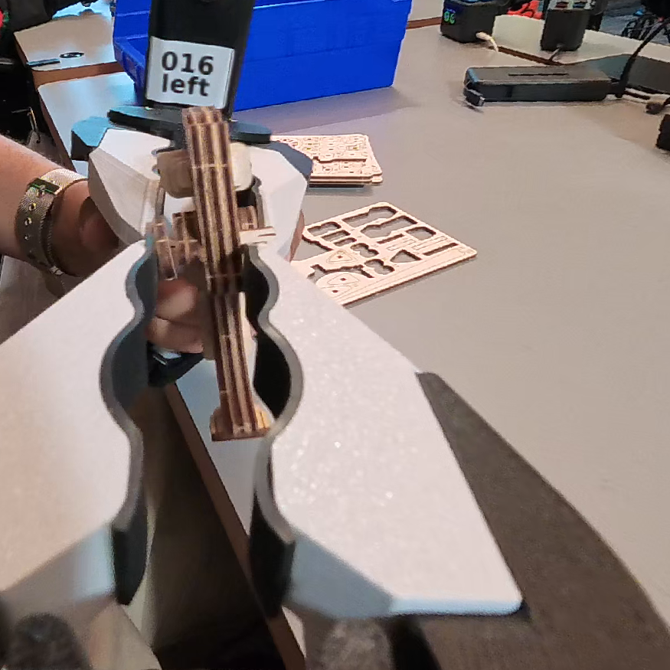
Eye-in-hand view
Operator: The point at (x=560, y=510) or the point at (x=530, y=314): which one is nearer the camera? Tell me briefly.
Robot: The point at (x=560, y=510), it seems.
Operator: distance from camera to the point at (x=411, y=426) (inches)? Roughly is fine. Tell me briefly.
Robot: Depth: 4 inches.
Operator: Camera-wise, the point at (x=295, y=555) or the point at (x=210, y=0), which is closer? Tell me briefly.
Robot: I'd say the point at (x=295, y=555).
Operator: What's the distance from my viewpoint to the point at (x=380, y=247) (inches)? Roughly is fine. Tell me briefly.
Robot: I'd estimate 17 inches.
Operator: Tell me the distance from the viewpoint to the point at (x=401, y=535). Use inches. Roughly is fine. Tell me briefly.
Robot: 3 inches.
